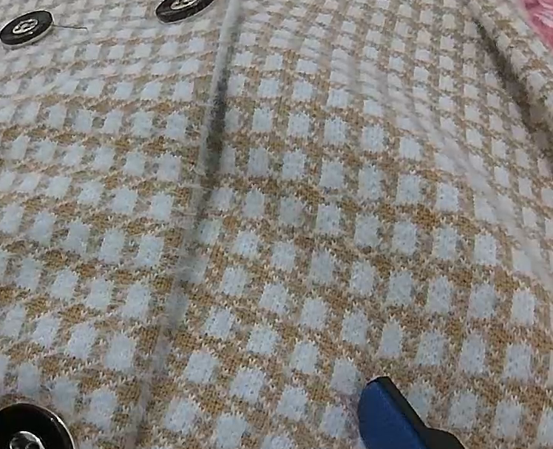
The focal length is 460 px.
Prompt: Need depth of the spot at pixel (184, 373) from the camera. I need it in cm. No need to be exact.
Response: 10cm

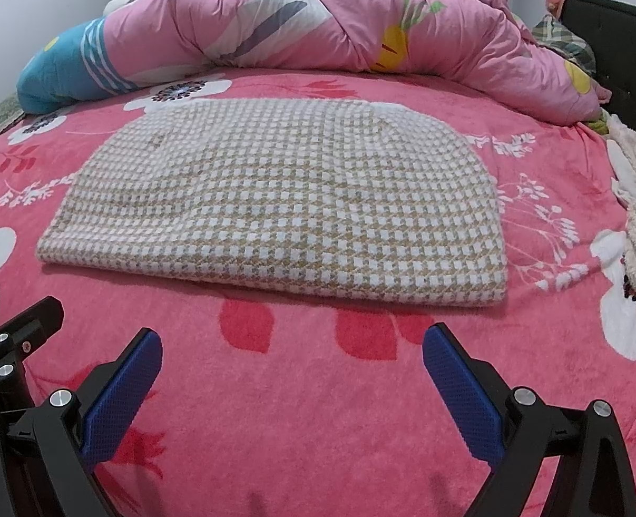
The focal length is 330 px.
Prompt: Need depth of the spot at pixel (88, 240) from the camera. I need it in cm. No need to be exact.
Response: 25cm

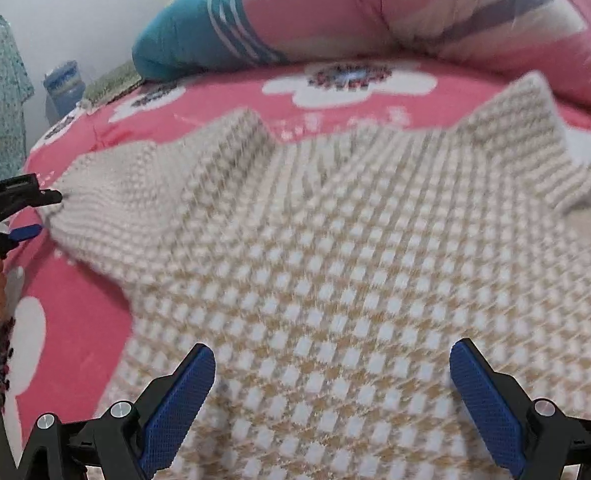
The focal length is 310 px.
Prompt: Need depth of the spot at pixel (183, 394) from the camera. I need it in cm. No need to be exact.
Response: 9cm

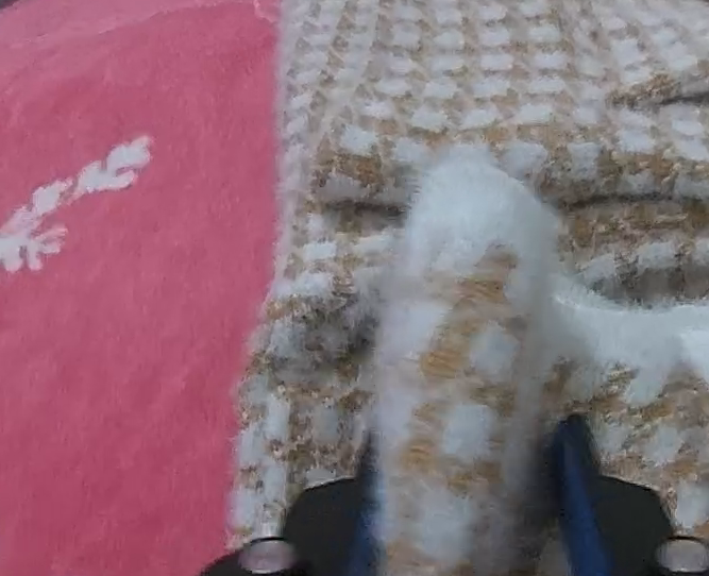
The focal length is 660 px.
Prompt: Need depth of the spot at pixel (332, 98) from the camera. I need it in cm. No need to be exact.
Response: 17cm

